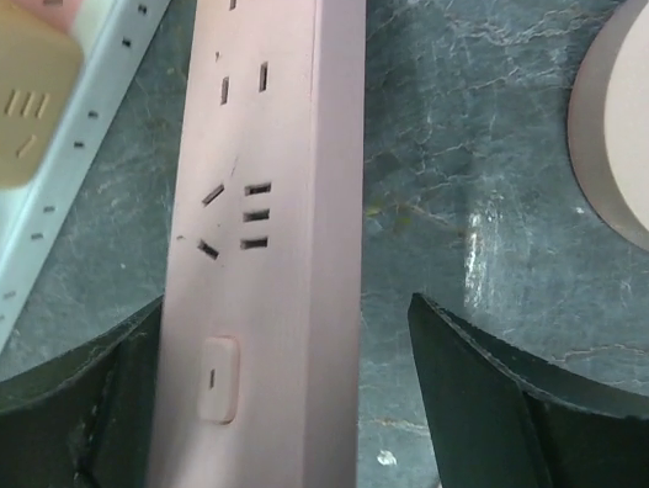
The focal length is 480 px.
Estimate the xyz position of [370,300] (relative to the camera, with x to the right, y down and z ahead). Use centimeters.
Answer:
(1.7, 2.2, 18.9)

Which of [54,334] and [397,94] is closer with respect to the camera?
[397,94]

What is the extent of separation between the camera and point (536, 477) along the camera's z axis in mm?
72

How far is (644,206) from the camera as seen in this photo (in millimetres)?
143

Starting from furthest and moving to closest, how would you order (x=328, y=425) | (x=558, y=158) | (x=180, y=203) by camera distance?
(x=558, y=158)
(x=180, y=203)
(x=328, y=425)

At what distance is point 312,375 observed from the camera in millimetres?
95

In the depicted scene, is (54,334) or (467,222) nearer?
(467,222)

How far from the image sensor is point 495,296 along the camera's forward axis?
0.182 metres

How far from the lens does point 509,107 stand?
170mm

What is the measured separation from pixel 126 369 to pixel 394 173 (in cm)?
11.7

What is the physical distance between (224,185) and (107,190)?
4.19 inches

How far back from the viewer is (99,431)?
88 millimetres

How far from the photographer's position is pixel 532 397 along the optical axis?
0.074m

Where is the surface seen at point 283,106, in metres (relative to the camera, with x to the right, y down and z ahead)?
(-0.009, -0.030, 0.106)

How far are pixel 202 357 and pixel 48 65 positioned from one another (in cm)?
10.2

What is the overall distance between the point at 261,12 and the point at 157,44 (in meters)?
0.085

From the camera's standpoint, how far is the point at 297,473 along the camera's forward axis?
0.092 m

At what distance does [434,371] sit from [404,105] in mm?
97

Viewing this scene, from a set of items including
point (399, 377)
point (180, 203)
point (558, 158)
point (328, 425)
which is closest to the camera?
point (328, 425)

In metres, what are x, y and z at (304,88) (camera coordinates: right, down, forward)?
(-0.004, -0.034, 0.104)

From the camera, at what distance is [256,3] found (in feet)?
0.386

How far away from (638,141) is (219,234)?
0.397 ft

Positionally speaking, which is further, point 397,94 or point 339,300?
point 397,94
